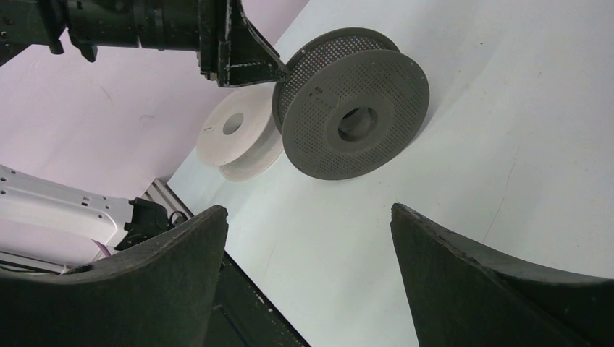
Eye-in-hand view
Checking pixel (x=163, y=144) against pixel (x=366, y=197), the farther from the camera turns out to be pixel (x=163, y=144).
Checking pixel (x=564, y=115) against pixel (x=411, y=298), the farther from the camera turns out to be pixel (x=564, y=115).
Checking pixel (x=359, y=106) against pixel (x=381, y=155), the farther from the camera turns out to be pixel (x=381, y=155).
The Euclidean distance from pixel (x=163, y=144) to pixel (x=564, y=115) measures 31.9 inches.
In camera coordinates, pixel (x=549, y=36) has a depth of 16.8 inches.
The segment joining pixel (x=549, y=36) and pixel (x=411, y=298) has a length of 19.2 inches.
